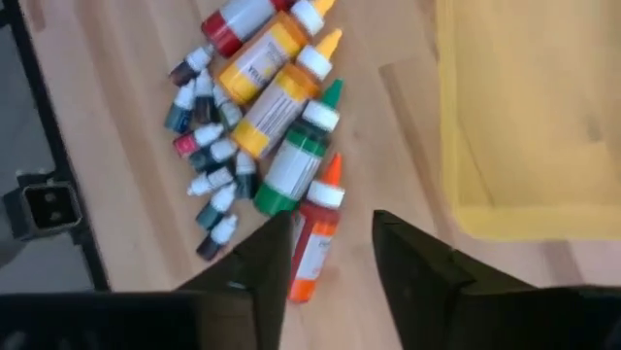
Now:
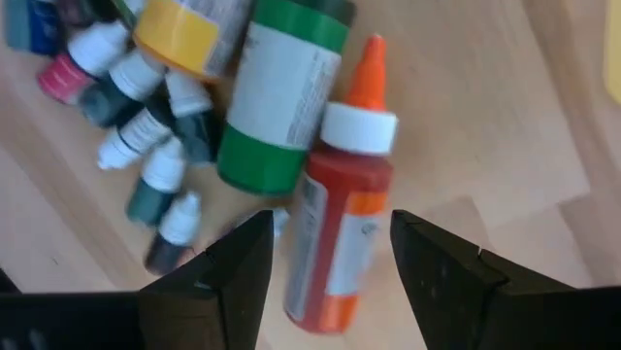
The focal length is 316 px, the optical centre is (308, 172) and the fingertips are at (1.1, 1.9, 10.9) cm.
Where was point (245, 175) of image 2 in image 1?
[267, 208]
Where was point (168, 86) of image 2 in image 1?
[237, 157]
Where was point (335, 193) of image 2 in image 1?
[308, 223]
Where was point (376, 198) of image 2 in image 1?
[330, 228]
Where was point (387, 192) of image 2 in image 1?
[336, 226]
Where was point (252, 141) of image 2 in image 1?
[273, 192]
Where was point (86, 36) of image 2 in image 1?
[204, 128]
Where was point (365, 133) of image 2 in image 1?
[328, 196]
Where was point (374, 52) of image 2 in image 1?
[336, 161]
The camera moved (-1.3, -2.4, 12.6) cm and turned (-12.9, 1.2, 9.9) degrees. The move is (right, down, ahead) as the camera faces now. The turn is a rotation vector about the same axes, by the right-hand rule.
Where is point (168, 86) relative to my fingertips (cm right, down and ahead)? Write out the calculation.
Match in image 1: (237, 157)
Lens distortion: small
Without the rotation = (237, 157) rotated by (12.9, -1.2, -9.9) degrees = (220, 98)
Shift in x = 220 - 168 = 52 px
Pixels from centre = 220 - 308 = -88 px
Depth = (focal length × move right - pixels from centre × move ahead) / shift = (316 × (-1.3) - (-88) × 12.6) / 52 = (-410.8 - (-1108.8)) / 52 = 698 / 52 = 13.4 cm
Right of the camera = (x - centre x) × depth / focal length = (168 - 308) × 13.4 / 316 = -5.9 cm
Down from the camera = (y - centre y) × depth / focal length = (86 - 172) × 13.4 / 316 = -3.6 cm
Offset = (right, down, depth) - fingertips = (-5.9, -3.6, 13.4) - (1.1, 1.9, 10.9) = (-7.0, -5.5, 2.5) cm
Between the fingers? no
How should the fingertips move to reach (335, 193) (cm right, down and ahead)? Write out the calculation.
Match in image 1: (308, 223)
Lens distortion: small
Without the rotation = (308, 223) rotated by (12.9, -1.2, -9.9) degrees = (304, 152)
Shift in y = 152 - 193 = -41 px
Pixels from centre = 152 - 172 = -20 px
Depth = (focal length × move down - pixels from centre × move ahead) / shift = (316 × (-2.4) - (-20) × 12.6) / (-41) = (-758.4 - (-252)) / (-41) = -506.4 / (-41) = 12.4 cm
Right of the camera = (x - centre x) × depth / focal length = (335 - 308) × 12.4 / 316 = 1.1 cm
Down from the camera = (y - centre y) × depth / focal length = (193 - 172) × 12.4 / 316 = 0.8 cm
Offset = (right, down, depth) - fingertips = (1.1, 0.8, 12.4) - (1.1, 1.9, 10.9) = (0.0, -1.1, 1.5) cm
Between the fingers? no
